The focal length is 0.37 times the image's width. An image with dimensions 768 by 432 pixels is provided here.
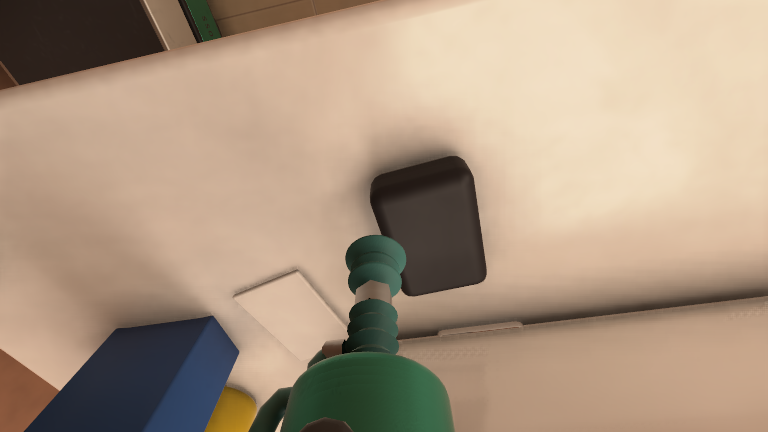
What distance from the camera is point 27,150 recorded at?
169mm

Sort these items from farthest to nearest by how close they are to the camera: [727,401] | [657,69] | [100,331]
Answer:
[100,331] → [727,401] → [657,69]

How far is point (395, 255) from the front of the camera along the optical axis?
0.387 feet

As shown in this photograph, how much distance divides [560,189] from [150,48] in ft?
2.920

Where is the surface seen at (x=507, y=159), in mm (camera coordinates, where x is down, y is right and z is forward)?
(-32, 70, 171)

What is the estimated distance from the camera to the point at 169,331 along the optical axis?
0.766ft

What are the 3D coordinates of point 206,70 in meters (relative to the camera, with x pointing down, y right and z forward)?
(-0.071, -0.087, 0.147)

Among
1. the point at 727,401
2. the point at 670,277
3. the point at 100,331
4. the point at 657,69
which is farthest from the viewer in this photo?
the point at 100,331

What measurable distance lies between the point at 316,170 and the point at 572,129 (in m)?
0.142

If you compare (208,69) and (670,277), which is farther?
(670,277)

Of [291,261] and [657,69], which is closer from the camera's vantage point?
[657,69]

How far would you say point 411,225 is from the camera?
0.159 meters

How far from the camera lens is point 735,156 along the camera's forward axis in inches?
6.68

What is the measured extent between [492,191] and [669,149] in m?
0.097

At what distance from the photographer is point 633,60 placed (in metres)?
0.144

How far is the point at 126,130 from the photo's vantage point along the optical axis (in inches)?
6.40

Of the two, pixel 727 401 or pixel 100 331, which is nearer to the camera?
pixel 727 401

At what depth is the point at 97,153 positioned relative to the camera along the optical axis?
169 millimetres

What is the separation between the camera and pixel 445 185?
14.7 centimetres

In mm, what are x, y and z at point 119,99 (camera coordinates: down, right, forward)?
(-60, -135, 154)

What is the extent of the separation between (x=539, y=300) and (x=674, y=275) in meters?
0.094

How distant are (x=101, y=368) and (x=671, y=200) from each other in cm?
39.7

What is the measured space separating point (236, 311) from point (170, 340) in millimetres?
48
